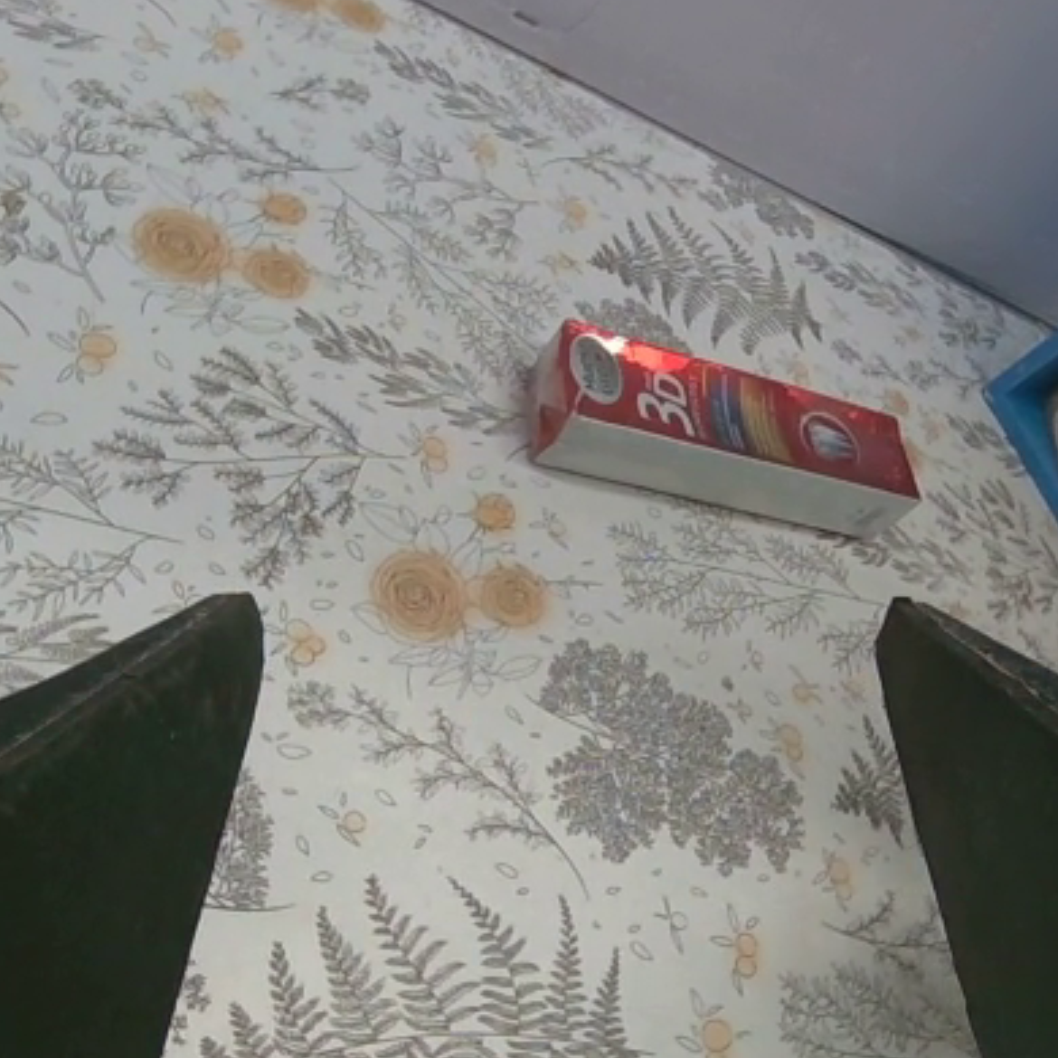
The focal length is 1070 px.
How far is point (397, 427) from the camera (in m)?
0.456
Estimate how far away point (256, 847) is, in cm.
34.7
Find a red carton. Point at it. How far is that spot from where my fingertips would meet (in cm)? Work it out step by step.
Where the fingertips would meet: pixel (571, 626), depth ≈ 14.9 cm
Red carton: pixel (622, 408), depth ≈ 47.2 cm
Ahead = object depth - fingertip depth = 47.2 - 14.9 = 32.3 cm
Right of the fingertips ≈ 2.0 cm
Down from the fingertips ≈ -5.8 cm
Total distance = √(ahead² + right² + down²) = √(32.3² + 2.0² + (-5.8)²) = 32.9 cm
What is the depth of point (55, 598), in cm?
35.6
